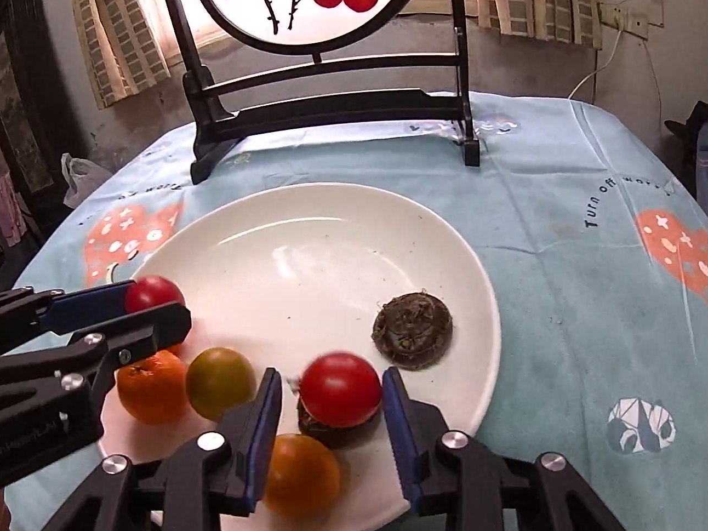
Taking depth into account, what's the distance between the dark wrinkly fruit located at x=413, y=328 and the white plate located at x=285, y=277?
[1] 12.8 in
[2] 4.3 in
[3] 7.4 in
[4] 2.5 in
[2]
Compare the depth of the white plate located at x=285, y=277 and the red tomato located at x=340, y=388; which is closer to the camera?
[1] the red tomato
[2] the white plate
[1]
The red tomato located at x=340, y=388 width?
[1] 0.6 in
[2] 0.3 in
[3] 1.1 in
[3]
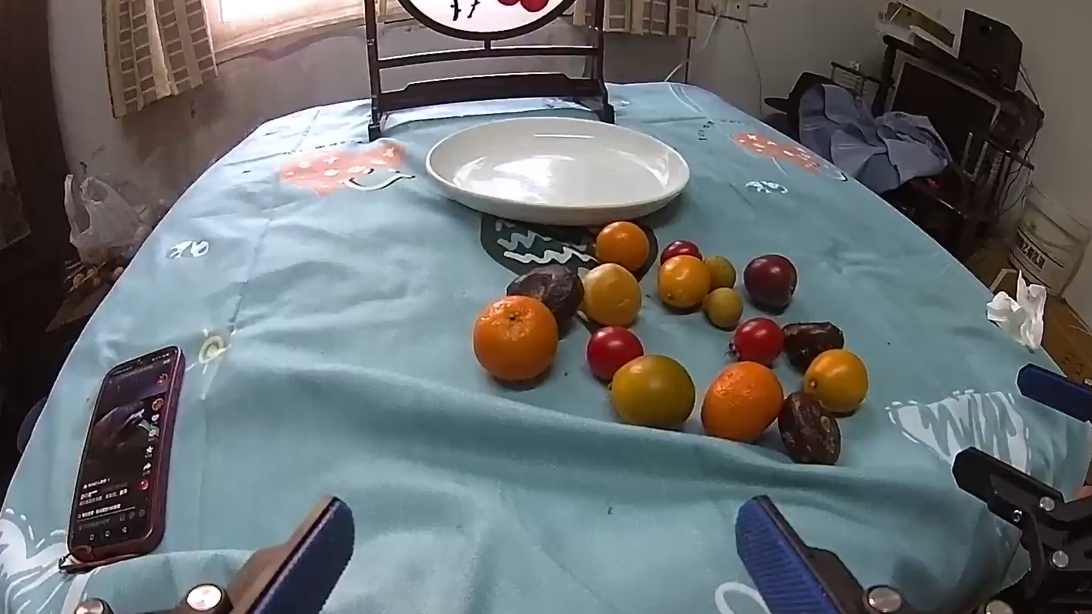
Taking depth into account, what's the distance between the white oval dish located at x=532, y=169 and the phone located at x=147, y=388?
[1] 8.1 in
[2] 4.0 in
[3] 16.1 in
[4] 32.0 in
[3]
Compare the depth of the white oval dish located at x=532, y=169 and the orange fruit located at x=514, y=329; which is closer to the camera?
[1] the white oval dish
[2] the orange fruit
[2]
